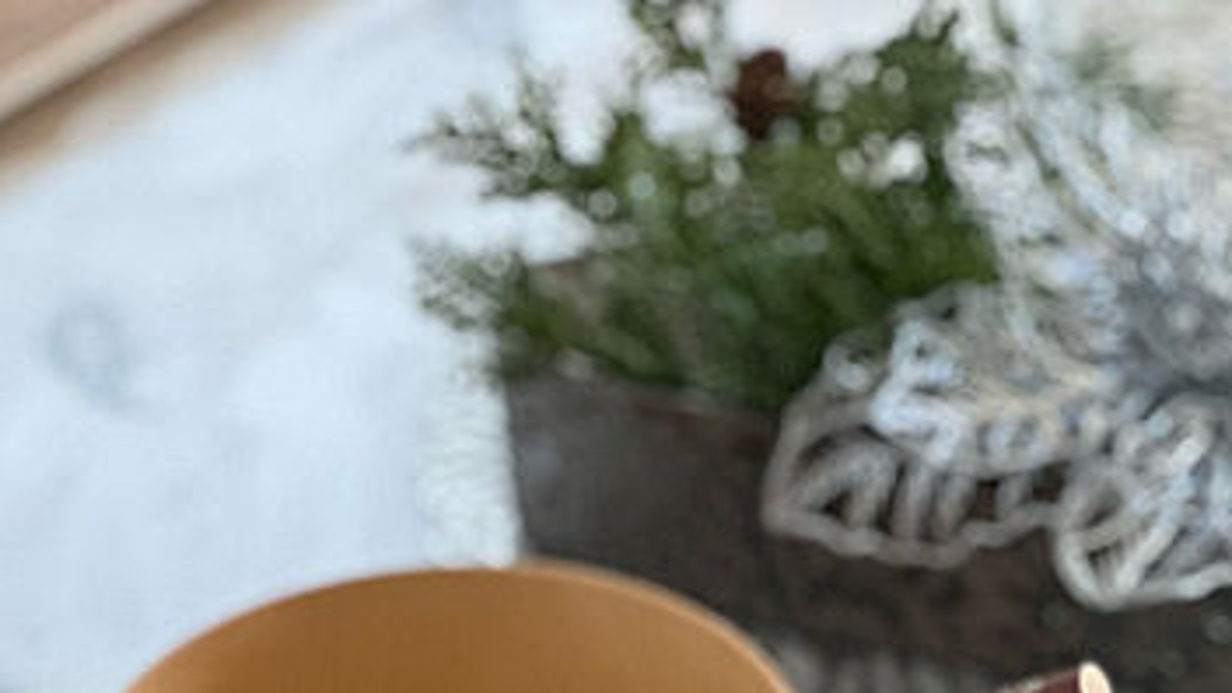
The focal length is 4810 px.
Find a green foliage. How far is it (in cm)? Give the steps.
Position in the image: (719, 187)
Opposite edges: (425, 278), (1006, 82)
Span in pixels = √((1006 - 425)² + (278 - 82)²) = 613 px
Actual span ≈ 12.9 cm
Distance = focal length × actual span / span in pixels = 4810 × 12.9 / 613 = 101.2 cm
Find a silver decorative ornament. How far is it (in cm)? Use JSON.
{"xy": [1149, 379], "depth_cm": 97.1}
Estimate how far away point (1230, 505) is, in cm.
93.3
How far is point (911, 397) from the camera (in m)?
0.964
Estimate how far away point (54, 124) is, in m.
1.226
